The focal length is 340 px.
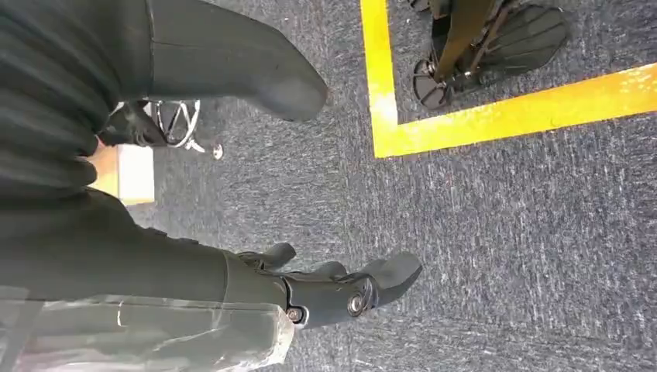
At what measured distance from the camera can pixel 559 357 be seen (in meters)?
0.487

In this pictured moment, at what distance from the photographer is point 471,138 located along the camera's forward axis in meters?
0.567

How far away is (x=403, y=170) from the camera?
2.135 feet

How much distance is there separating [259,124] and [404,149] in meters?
0.440

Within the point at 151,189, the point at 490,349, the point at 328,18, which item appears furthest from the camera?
the point at 151,189

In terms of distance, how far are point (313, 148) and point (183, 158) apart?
61.9 cm

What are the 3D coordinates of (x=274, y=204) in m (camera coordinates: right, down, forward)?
(-0.143, 0.041, 0.886)

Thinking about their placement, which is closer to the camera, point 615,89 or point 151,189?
point 615,89

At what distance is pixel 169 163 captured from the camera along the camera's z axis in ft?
4.122

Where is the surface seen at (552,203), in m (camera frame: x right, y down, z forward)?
(0.330, 0.022, 0.492)

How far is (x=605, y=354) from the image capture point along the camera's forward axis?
0.454 metres

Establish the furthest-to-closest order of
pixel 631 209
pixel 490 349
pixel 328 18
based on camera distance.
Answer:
pixel 328 18 > pixel 490 349 > pixel 631 209

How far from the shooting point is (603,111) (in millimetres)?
452

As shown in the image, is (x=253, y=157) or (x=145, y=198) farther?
(x=145, y=198)

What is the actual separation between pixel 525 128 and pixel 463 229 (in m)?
0.188

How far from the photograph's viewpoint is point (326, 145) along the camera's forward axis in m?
0.771

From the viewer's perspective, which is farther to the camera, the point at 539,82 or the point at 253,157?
the point at 253,157

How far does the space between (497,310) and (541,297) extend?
72 millimetres

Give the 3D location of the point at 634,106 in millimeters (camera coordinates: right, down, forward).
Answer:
(398, -107, 432)

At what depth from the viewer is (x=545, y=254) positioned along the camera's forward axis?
1.632ft

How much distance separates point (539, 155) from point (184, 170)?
107.5 cm

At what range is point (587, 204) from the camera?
1.522ft

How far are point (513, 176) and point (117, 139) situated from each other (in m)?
1.056
